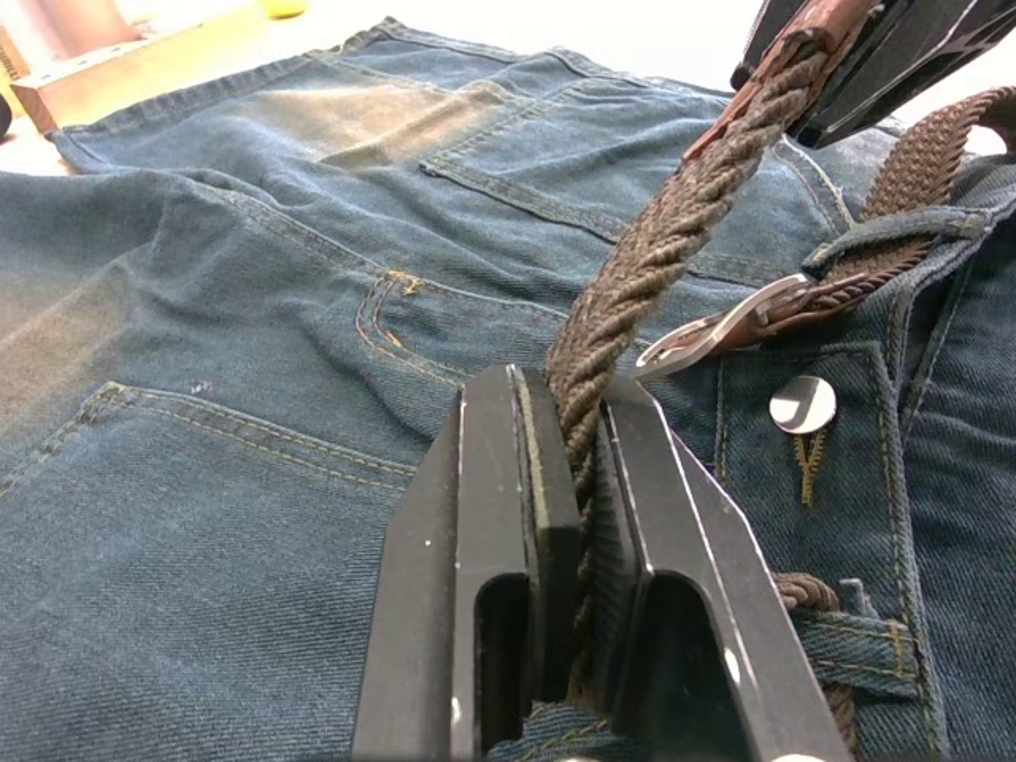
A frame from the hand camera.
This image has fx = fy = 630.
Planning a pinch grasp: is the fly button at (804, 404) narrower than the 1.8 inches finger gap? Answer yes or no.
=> Yes
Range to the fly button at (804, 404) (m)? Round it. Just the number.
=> 0.16
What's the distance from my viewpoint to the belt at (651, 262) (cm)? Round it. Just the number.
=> 8
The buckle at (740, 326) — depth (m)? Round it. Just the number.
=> 0.18
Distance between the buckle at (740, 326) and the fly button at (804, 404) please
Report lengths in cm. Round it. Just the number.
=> 3
